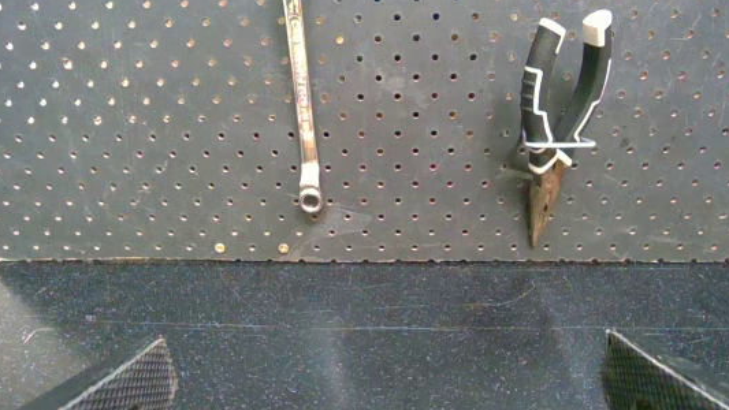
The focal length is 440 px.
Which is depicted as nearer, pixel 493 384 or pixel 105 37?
pixel 493 384

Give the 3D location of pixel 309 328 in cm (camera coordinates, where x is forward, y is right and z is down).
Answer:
(30.6, -3.7, 8.5)

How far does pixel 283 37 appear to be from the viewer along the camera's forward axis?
30.3 cm

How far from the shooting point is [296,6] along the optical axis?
0.285 metres

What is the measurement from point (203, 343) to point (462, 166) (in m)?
0.220

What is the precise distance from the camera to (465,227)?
1.139 ft

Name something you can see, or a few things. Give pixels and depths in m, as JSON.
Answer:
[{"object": "wrench", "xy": [296, 74], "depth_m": 0.305}, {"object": "pegboard", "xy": [111, 101], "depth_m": 0.328}]

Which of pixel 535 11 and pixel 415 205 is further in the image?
pixel 415 205

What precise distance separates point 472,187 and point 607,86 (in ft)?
0.383

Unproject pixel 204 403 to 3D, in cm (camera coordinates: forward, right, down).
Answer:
(25.9, -9.2, 11.5)

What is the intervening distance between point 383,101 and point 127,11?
0.186 m

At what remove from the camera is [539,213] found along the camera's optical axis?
13.18 inches

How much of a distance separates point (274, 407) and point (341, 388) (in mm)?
39

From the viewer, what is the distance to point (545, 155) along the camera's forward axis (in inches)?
11.48

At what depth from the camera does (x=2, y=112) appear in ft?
1.105

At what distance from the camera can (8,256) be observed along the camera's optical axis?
383 mm

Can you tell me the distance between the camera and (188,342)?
0.299 meters

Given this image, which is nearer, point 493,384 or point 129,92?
point 493,384
